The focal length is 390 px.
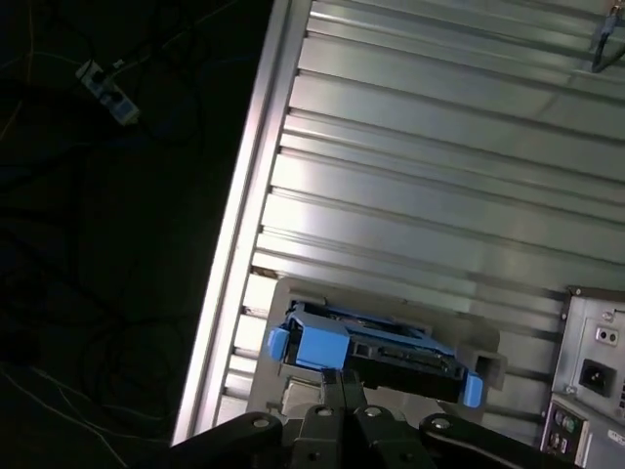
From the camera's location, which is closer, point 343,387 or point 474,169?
point 343,387

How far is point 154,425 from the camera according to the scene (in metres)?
1.198

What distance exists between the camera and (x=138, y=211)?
120.4 cm

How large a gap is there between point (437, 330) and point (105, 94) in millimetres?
1258

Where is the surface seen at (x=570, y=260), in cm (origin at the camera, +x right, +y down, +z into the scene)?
(25.2, 2.0, 37.3)

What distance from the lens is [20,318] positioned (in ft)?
3.932

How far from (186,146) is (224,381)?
3.270 ft

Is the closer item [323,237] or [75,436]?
[323,237]

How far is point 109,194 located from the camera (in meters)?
1.203

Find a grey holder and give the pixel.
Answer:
(487,344)

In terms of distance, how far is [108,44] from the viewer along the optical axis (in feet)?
3.987

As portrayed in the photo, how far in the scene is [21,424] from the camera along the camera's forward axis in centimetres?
120.6

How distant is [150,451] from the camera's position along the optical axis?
47.18 inches

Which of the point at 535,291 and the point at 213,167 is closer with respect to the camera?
the point at 535,291

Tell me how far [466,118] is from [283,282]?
0.790ft

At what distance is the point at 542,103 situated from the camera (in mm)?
379

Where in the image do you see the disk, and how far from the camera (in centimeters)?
(392, 344), 22.9 centimeters

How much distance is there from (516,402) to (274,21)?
1.446 feet

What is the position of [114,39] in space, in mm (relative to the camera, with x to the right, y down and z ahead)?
(-630, -637, 1217)
